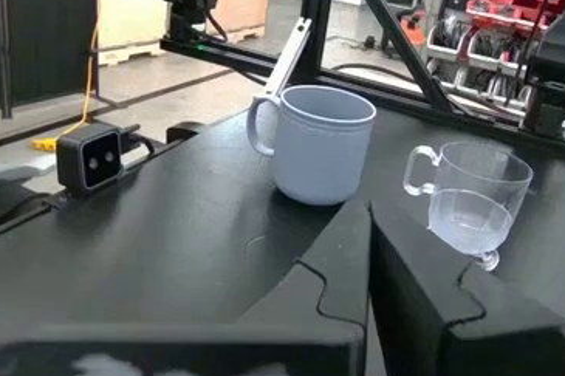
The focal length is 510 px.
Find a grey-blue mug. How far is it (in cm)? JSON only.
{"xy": [308, 161], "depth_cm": 43.0}
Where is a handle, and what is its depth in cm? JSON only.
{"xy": [263, 149], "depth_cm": 48.9}
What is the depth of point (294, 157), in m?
0.43
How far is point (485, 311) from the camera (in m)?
0.06
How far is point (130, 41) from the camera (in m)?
3.15
